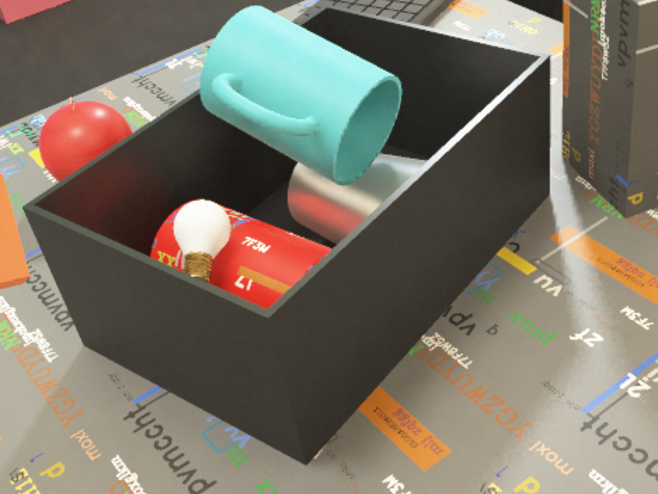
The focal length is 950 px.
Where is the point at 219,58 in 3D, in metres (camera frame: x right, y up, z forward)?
(-0.068, 0.118, 0.601)

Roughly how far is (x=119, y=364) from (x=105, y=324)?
0.038 m

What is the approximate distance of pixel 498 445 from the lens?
54.6 centimetres

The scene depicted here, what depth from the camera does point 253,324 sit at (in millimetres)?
496

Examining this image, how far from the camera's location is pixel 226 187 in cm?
72.5

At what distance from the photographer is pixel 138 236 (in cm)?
66.9

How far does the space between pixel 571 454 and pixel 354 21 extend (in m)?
0.381

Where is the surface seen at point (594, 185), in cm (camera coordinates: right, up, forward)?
(20.4, 4.7, 71.7)

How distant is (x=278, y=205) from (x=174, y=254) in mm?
148

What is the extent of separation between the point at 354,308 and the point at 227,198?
0.219 meters

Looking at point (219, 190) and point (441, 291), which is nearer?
point (441, 291)

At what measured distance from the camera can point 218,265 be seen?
606 millimetres

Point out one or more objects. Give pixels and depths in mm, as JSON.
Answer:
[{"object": "bulb", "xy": [201, 236], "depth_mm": 584}, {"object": "mug", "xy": [299, 93], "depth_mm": 580}, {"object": "box", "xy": [637, 70], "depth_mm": 609}]

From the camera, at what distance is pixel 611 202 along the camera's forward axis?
69.9 cm

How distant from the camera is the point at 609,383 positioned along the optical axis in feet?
1.865

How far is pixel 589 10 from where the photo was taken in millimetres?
641
